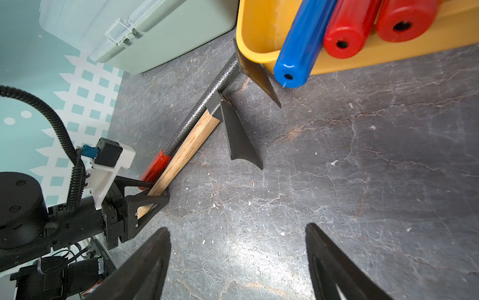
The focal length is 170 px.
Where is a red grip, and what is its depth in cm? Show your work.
Position in the image: (351, 22)
Opposite edges: (331, 18), (369, 33)
Apparent span = sqrt((369 - 331)^2 + (33 - 18)^2) = 41 px
Actual span ≈ 2.4 cm
Distance from the camera = focal length * actual span / apparent span = 170 * 2.4 / 41 = 10.0 cm
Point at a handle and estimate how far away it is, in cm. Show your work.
Position in the image: (303, 43)
Opposite edges: (287, 34), (321, 47)
Apparent span = sqrt((321 - 287)^2 + (47 - 34)^2) = 36 px
Actual span ≈ 2.5 cm
Distance from the camera = focal length * actual span / apparent span = 170 * 2.5 / 36 = 11.8 cm
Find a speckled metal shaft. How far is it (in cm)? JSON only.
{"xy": [230, 70], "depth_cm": 26.3}
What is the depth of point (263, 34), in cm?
22.9
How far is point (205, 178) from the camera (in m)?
0.287
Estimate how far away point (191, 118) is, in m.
0.299
